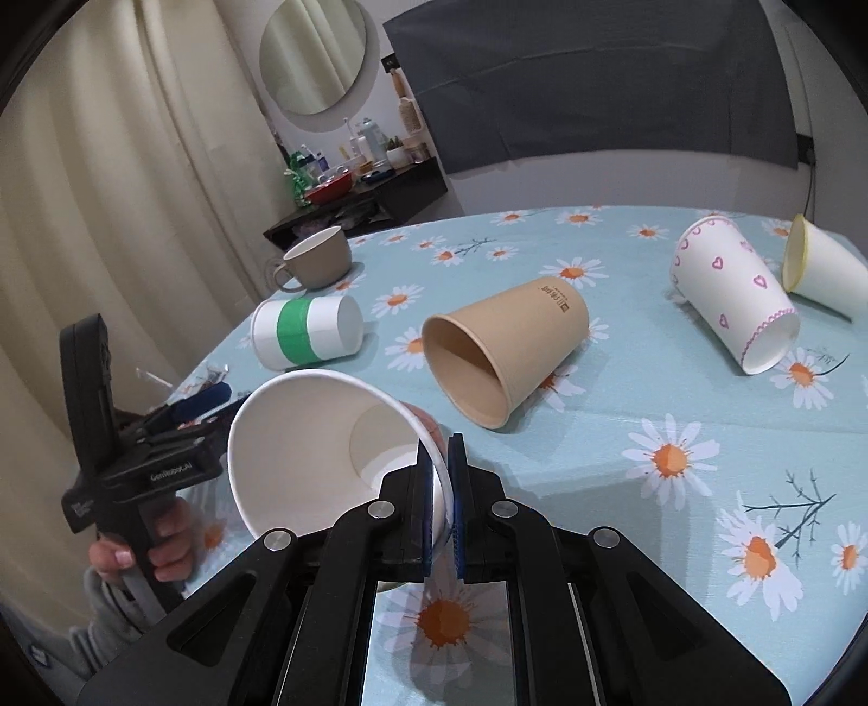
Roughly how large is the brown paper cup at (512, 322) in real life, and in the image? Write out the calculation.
Real span ≈ 10.2 cm
Opposite edges: (445, 394), (555, 277)
Span in pixels = √((555 - 445)² + (394 - 277)²) = 161 px
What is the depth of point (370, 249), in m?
0.55
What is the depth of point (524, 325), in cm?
16.6
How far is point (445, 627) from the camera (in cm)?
11.3
